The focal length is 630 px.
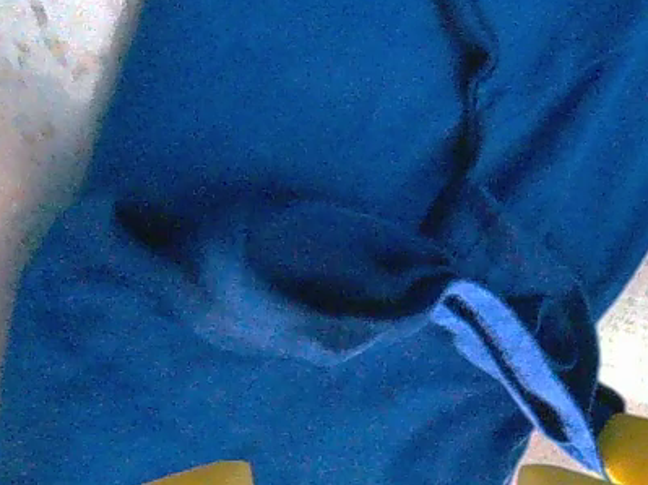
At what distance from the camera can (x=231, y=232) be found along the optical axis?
13.6cm

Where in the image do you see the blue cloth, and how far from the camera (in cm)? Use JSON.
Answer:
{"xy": [327, 103], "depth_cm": 15.3}

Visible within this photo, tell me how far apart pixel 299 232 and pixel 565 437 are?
10.4 centimetres

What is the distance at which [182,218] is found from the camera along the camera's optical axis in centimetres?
14.1

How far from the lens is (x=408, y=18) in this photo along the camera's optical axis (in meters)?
0.158

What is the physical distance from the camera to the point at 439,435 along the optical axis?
0.658 ft

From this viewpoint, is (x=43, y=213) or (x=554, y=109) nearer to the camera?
(x=43, y=213)

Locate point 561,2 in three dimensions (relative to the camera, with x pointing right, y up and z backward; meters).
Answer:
(0.069, 0.070, -0.181)

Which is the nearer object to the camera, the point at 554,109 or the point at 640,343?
the point at 554,109

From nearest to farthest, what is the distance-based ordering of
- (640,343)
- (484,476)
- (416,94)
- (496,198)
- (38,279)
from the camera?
(38,279) → (416,94) → (496,198) → (484,476) → (640,343)

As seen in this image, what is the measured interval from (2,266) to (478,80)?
4.81 inches

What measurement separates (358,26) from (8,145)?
80 mm

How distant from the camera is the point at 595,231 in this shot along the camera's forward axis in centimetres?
21.7

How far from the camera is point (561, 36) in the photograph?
18.3 cm

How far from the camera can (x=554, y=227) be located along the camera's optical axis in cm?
20.6

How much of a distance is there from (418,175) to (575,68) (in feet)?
0.199

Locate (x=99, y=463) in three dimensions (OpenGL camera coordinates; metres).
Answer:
(-0.051, -0.051, -0.147)

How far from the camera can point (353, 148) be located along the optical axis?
0.162 metres
